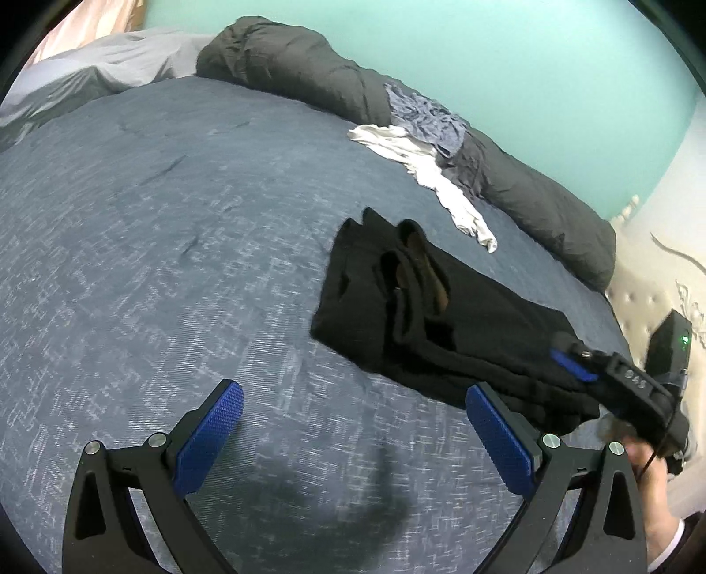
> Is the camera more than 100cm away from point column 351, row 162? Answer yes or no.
No
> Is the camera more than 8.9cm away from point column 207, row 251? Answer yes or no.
Yes
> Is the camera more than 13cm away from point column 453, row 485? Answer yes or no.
Yes
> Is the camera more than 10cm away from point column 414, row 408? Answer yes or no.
Yes
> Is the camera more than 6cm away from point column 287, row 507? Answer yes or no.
Yes
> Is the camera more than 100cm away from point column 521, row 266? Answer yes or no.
No
